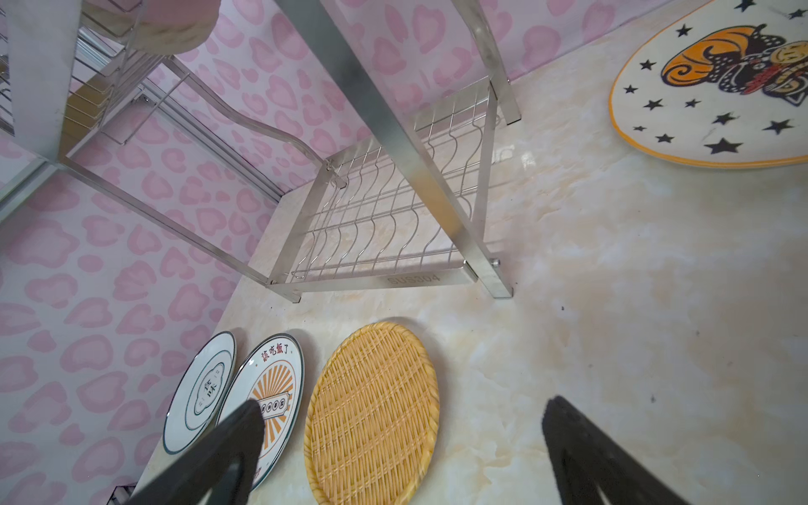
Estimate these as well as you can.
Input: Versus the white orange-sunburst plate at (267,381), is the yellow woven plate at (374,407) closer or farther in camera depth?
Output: closer
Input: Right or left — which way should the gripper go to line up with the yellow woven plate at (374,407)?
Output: left
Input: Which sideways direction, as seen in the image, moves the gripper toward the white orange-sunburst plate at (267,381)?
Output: left
